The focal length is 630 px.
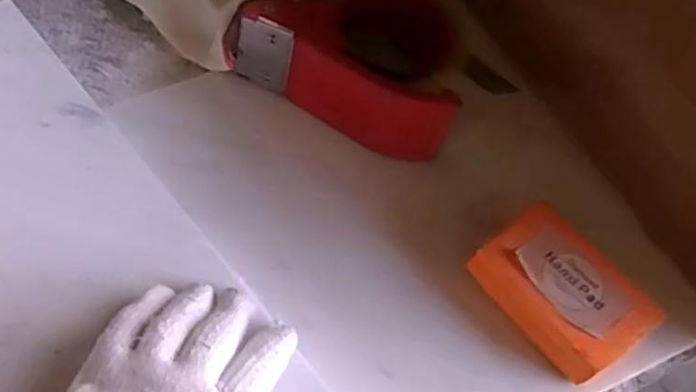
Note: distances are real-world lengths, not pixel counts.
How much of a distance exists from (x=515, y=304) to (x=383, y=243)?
0.088m

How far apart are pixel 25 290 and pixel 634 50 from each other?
36.2 centimetres

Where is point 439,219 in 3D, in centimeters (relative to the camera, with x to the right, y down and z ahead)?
(5.8, 1.6, 41.9)

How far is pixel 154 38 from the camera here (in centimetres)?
47.7

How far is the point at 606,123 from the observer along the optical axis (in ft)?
1.380

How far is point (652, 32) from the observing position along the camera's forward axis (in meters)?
0.361

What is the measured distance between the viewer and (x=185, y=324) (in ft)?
0.961

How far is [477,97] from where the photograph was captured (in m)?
0.471

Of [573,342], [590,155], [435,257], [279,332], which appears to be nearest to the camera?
[279,332]

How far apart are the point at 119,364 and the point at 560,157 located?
320 mm

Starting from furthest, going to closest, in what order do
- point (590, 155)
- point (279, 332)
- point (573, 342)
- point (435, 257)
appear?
point (590, 155) > point (435, 257) > point (573, 342) > point (279, 332)

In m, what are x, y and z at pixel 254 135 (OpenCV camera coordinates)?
(-0.065, -0.040, 0.430)

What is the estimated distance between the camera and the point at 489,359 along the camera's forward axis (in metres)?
0.374

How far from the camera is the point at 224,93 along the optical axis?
43.8 cm

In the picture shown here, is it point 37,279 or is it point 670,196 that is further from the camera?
point 670,196

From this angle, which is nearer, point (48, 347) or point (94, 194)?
point (48, 347)

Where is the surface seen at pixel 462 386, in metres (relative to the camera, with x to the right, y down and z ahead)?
(0.065, 0.110, 0.365)

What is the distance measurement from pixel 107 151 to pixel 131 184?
0.093 feet

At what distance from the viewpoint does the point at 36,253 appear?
1.125ft

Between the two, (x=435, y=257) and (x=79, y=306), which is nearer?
(x=79, y=306)

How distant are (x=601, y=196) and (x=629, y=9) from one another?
124 millimetres

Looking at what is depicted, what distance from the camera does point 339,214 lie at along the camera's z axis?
41.7cm
